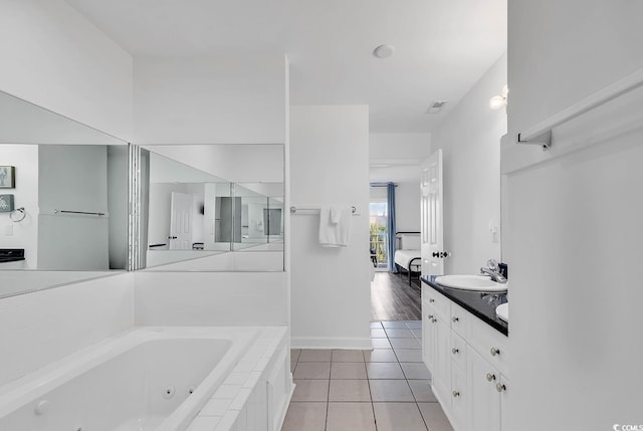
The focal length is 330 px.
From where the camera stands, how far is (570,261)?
0.74m

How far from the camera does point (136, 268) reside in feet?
7.55

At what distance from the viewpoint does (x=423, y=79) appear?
2732mm

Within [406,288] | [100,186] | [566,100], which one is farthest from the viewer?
[406,288]

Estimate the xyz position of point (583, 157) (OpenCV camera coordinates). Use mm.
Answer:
(557, -124, 696)

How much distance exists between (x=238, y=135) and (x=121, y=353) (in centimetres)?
153

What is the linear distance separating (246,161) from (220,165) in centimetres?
19

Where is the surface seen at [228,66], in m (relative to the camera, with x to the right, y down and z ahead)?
(-0.66, -1.06, 2.33)

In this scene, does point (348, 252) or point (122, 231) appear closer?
point (122, 231)

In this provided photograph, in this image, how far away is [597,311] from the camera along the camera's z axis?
25.9 inches

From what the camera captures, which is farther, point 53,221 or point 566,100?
point 53,221

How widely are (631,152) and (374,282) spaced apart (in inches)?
256

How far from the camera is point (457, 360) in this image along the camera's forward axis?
5.90ft

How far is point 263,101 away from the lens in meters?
2.32

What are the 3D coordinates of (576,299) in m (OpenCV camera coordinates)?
(0.56, 0.18, 0.72)

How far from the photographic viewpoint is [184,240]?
2375 mm

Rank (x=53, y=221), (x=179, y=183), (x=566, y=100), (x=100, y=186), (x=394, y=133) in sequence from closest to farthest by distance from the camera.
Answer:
1. (x=566, y=100)
2. (x=53, y=221)
3. (x=100, y=186)
4. (x=179, y=183)
5. (x=394, y=133)

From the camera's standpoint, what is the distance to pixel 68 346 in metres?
1.75

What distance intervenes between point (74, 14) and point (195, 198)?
1234 mm

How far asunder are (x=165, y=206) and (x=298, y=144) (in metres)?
1.46

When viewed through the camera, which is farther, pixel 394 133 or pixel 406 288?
pixel 406 288

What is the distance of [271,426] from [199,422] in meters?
0.73

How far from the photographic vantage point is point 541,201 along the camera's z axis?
2.77ft
